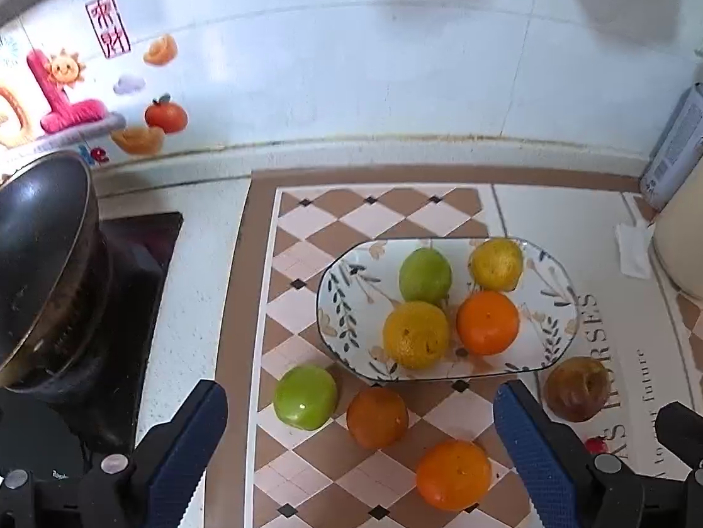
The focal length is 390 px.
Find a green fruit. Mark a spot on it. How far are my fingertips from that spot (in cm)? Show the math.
Where the fingertips would meet: at (357, 377), depth ≈ 13.1 cm
Green fruit: at (304, 393), depth ≈ 31.8 cm
Ahead = object depth - fingertip depth = 31.8 - 13.1 = 18.7 cm
Right of the fingertips ≈ -4.6 cm
Down from the fingertips ≈ 6.5 cm
Distance = √(ahead² + right² + down²) = √(18.7² + (-4.6)² + 6.5²) = 20.3 cm
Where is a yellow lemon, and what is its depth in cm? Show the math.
Location: (416, 331)
Edges: (416, 301), (416, 369)
Span in pixels = 369 - 301 = 68 px
True span ≈ 6.0 cm
Distance = focal length × true span / span in pixels = 390 × 6.0 / 68 = 34.4 cm
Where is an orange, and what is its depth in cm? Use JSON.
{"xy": [455, 470], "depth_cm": 27.8}
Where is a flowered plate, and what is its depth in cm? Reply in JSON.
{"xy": [357, 293], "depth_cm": 41.0}
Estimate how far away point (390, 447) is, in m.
0.336
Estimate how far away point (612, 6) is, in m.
0.286
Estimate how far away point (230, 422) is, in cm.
35.0
